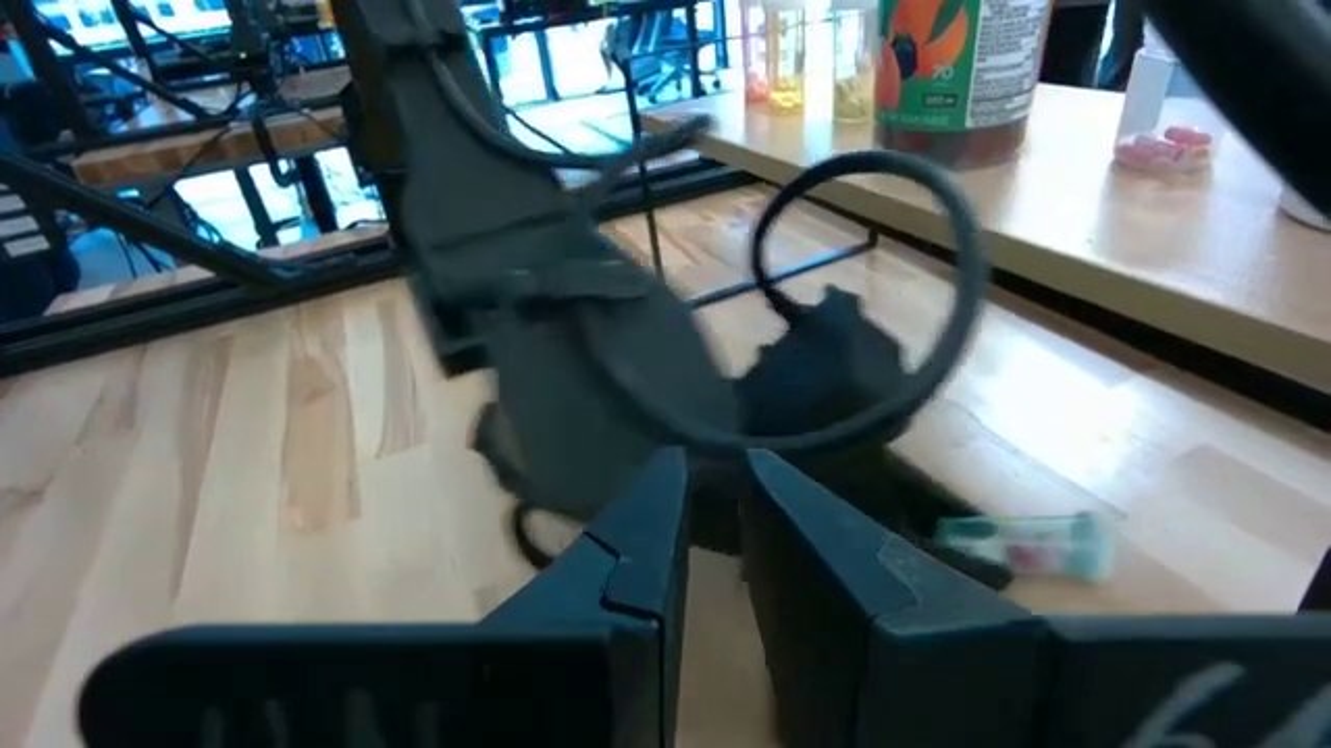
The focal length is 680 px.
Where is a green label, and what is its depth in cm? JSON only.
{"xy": [959, 52], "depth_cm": 25.3}
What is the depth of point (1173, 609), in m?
0.26
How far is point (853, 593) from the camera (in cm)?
6.3
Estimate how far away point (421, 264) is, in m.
0.24
